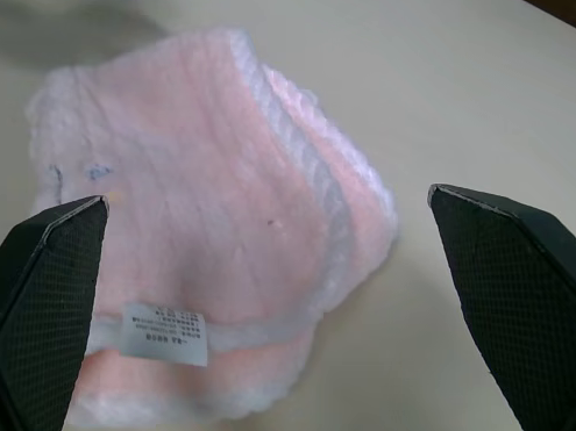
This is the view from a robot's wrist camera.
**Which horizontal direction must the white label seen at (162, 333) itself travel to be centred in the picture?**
right

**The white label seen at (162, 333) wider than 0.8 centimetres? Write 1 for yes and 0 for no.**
1

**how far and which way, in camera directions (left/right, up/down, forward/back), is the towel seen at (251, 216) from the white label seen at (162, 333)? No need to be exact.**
right by 3 centimetres / up by 4 centimetres / forward by 4 centimetres

